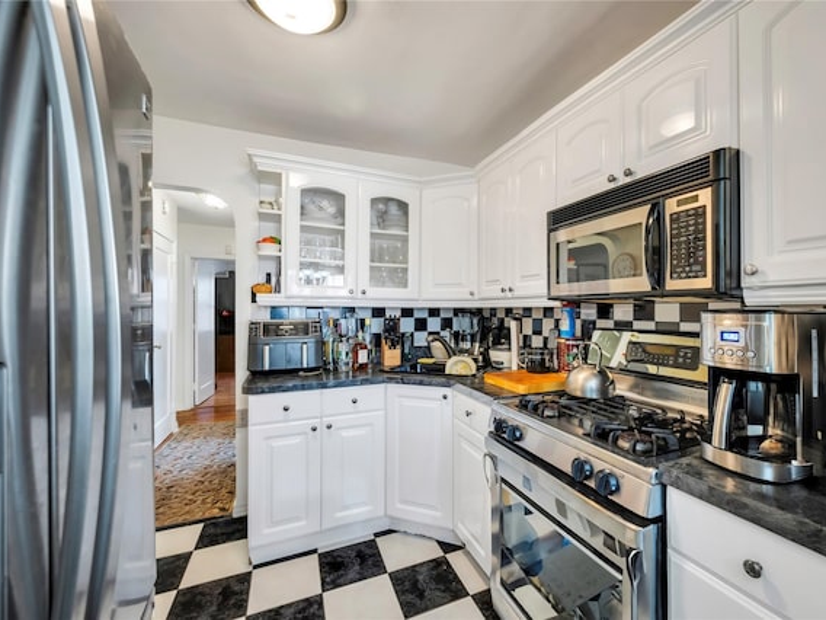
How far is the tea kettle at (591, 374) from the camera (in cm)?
154.7
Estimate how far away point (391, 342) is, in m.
2.46
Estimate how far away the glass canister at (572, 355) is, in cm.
202.0
